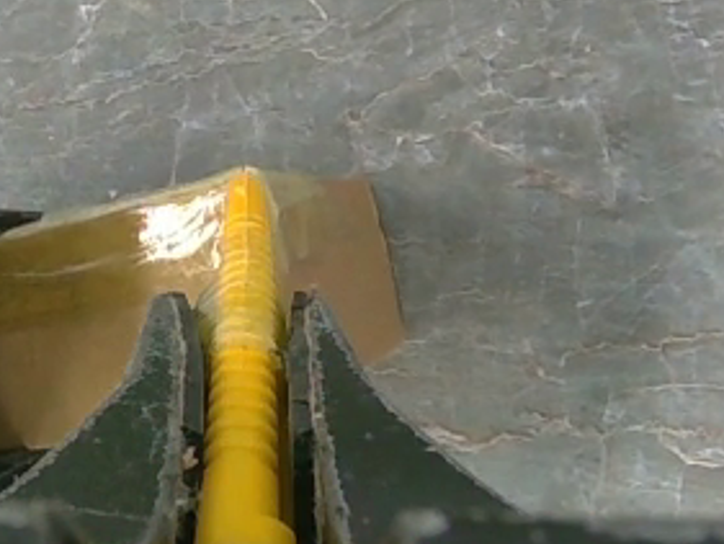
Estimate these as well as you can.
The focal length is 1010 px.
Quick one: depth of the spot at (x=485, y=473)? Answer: ~29.1cm
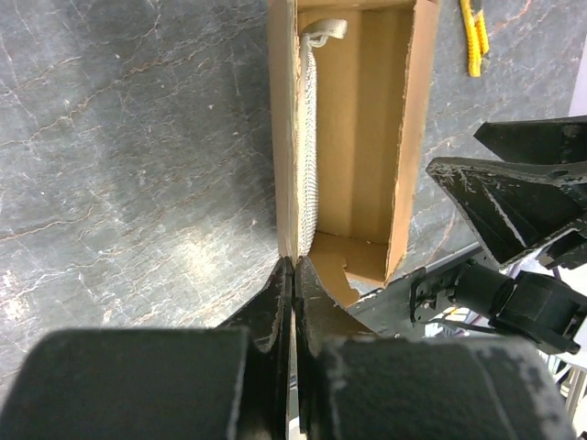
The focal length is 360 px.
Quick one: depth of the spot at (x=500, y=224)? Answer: ~21.8cm
